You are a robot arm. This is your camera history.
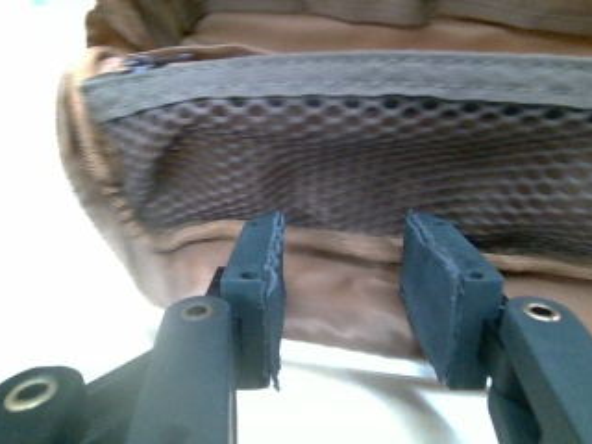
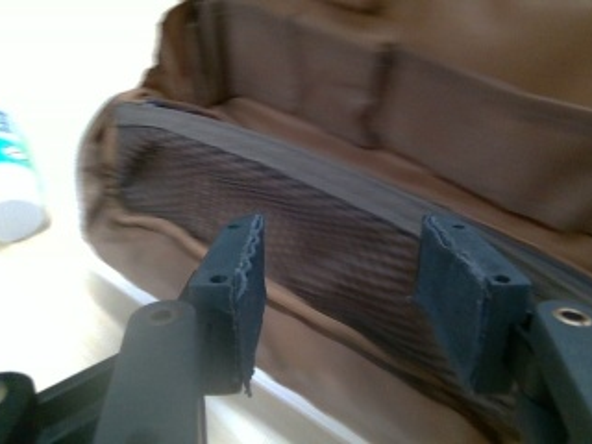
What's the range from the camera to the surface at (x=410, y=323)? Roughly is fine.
Approximately 10 cm.
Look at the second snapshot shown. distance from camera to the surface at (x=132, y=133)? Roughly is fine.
Approximately 13 cm.
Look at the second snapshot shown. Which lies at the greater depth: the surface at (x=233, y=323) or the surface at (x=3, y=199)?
The surface at (x=3, y=199) sits farther back.
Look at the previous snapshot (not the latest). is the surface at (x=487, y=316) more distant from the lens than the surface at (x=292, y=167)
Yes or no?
No
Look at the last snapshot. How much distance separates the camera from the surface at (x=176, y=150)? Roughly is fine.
12 cm, roughly.
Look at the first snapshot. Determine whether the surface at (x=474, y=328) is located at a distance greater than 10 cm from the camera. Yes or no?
No
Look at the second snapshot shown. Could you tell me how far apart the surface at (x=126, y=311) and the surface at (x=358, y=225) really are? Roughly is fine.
Looks like 11 cm.
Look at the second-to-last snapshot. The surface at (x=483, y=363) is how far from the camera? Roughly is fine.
Estimated at 7 cm.
